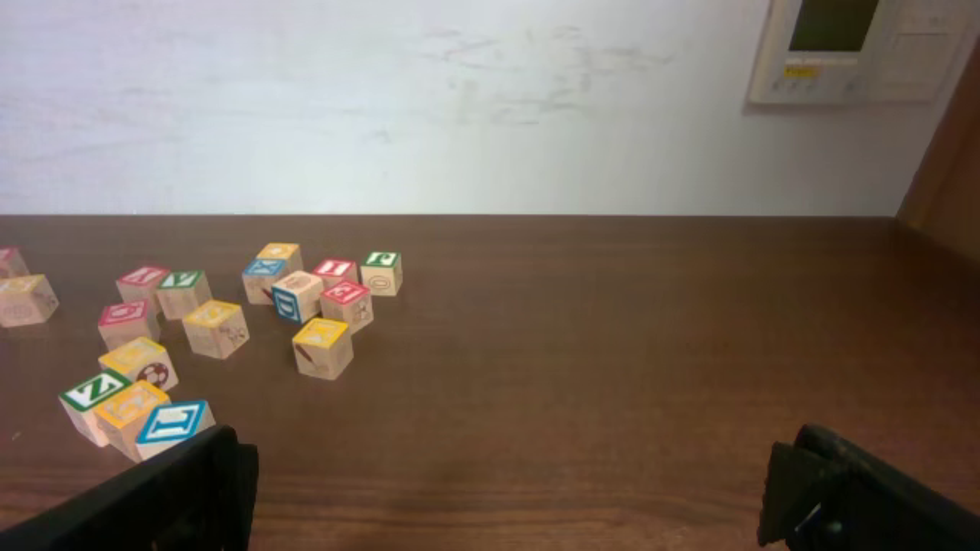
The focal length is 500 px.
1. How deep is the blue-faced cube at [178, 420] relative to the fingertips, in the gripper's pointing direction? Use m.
0.150 m.
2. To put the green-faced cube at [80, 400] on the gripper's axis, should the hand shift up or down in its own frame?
Down.
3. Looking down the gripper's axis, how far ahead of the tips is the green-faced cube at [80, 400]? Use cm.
16.4 cm.
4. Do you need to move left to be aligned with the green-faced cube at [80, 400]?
Yes.
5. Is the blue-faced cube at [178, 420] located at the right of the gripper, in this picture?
No.
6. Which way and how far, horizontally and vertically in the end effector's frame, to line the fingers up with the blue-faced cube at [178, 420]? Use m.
0.178 m left and 0.123 m down.
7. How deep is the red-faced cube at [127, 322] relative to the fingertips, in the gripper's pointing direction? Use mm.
245 mm.
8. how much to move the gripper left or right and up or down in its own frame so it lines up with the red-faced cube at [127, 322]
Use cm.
26.8 cm left and 11.3 cm down.
